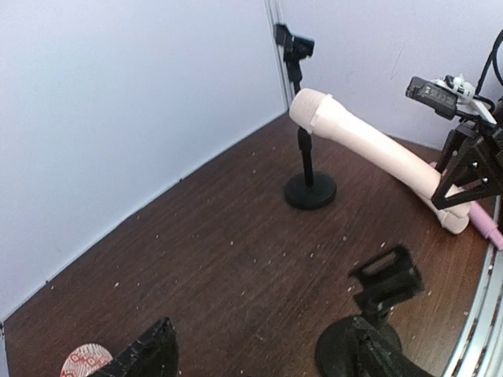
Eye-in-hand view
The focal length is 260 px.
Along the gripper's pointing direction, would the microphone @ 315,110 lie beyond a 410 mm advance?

no

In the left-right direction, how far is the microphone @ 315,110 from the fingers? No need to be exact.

56 mm to the right

